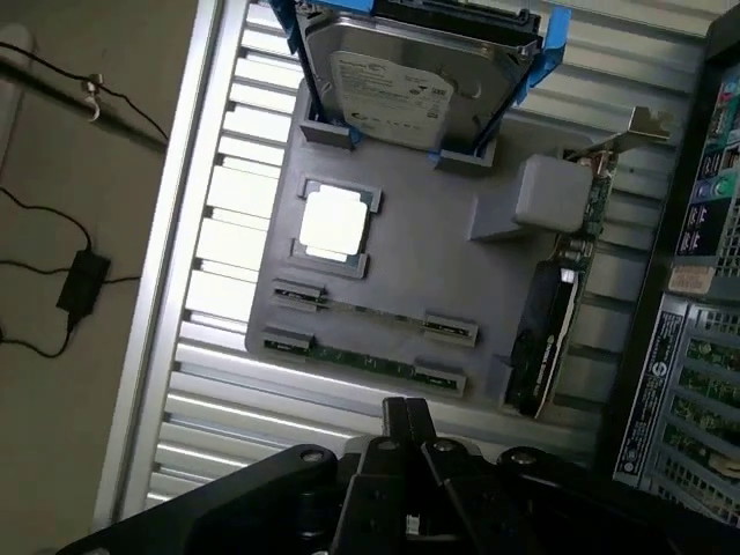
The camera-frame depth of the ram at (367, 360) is 32.9 cm.
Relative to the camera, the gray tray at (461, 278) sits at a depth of 32.9 cm.
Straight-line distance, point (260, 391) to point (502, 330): 18.6 cm.
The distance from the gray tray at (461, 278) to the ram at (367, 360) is 9.0 cm.
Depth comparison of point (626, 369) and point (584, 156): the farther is point (626, 369).
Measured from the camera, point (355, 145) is 32.7 cm away.
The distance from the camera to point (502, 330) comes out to 32.9 cm.
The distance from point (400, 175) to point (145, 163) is 107.0 cm.
